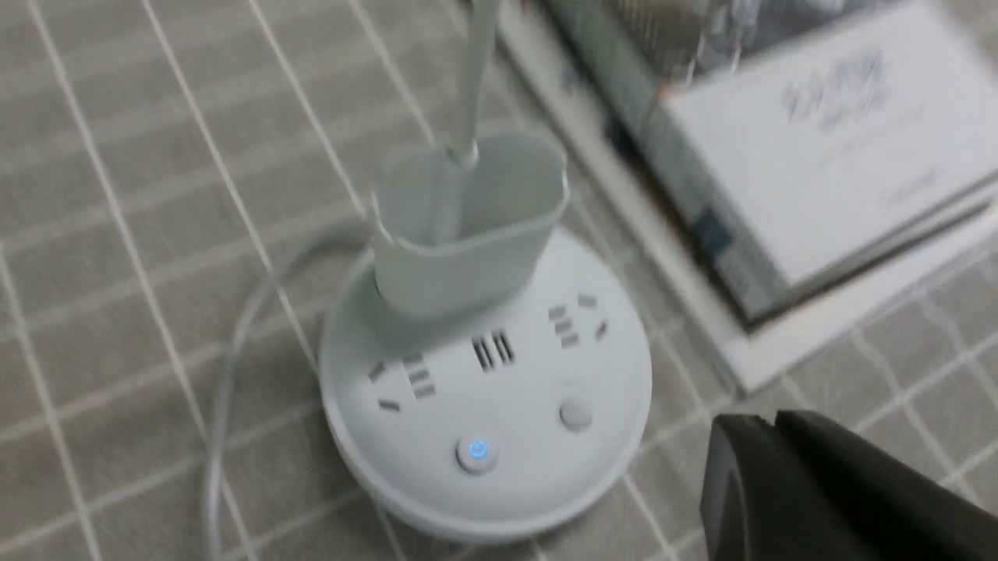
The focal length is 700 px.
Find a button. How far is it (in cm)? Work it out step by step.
Pixel: (476, 449)
Edges: (456, 455), (497, 455)
Size in pixels = 497 - 456 = 41 px
Physical size ≈ 1.6 cm
Depth = focal length · physical size / size in pixels = 700 · 1.6 / 41 = 27.3 cm
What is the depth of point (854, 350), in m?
0.345
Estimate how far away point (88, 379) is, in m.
0.298
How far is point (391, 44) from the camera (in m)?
0.386
